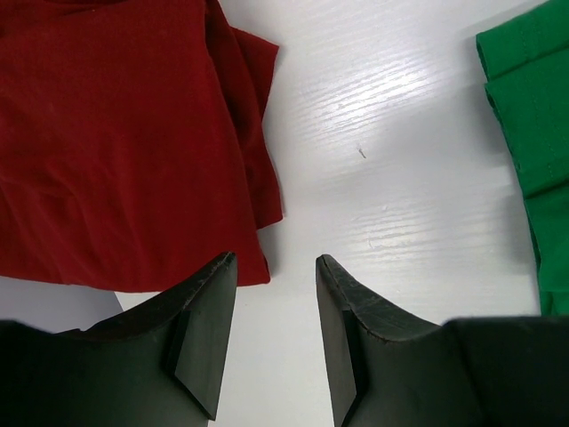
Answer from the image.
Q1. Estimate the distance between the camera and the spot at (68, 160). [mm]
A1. 213

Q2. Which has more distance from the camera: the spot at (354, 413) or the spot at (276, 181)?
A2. spot at (276, 181)

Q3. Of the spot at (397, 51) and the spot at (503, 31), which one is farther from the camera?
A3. spot at (397, 51)

